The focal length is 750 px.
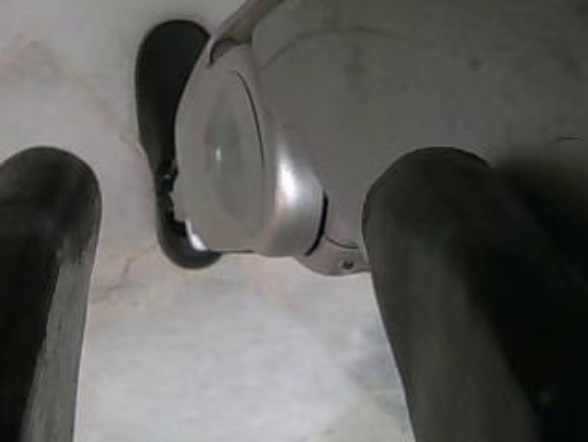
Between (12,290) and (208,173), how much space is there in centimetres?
23.9

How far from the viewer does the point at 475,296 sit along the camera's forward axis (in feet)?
0.253

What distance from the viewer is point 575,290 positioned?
7.8cm

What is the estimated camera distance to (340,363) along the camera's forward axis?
0.635 metres

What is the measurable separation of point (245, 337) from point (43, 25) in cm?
29.4

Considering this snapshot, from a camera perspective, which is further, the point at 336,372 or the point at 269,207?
the point at 336,372

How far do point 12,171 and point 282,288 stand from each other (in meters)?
0.521

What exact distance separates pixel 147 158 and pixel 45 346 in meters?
0.506

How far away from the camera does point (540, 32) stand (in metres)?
0.106

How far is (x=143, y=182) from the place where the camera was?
1.852 ft

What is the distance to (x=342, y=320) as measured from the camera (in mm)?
625

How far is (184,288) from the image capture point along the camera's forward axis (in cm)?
59.3

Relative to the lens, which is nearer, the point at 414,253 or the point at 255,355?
the point at 414,253

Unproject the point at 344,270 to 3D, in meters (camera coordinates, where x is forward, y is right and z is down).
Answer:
(0.243, 0.015, 0.016)

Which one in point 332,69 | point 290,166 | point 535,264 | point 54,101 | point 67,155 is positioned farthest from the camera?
point 54,101

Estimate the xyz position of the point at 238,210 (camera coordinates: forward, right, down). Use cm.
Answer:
(26.3, -2.0, -0.3)

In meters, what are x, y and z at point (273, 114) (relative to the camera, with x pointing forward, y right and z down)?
(0.218, -0.006, -0.031)

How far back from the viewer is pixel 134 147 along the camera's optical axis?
556 millimetres

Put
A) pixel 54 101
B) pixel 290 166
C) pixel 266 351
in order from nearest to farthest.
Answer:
1. pixel 290 166
2. pixel 54 101
3. pixel 266 351

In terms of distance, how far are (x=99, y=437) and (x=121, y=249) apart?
0.537 feet

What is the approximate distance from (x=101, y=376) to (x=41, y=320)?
0.562 m

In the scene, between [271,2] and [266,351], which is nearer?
[271,2]

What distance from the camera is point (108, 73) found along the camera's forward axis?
53.8 cm
